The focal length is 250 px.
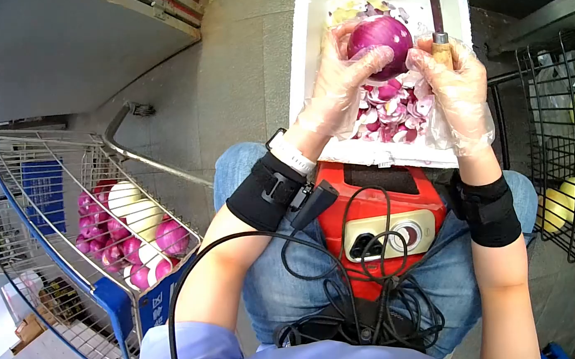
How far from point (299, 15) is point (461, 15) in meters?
0.421

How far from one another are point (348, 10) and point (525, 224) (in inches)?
33.20

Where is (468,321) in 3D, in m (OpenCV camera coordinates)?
(0.295, 0.241, 0.292)

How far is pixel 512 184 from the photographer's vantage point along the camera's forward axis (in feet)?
0.858

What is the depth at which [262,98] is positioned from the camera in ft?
2.974

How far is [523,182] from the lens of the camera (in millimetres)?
254

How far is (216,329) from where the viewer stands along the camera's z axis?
0.226m

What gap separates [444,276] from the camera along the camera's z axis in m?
0.320

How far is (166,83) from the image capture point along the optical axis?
1029mm

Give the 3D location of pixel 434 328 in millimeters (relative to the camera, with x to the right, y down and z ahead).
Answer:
(195, 208, 261)

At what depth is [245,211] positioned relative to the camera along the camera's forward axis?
307mm

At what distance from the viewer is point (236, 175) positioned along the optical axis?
1.167ft

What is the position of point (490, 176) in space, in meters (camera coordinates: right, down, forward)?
(0.208, -0.004, 0.200)

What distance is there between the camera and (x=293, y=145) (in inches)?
11.01

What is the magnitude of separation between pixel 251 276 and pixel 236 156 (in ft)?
0.616
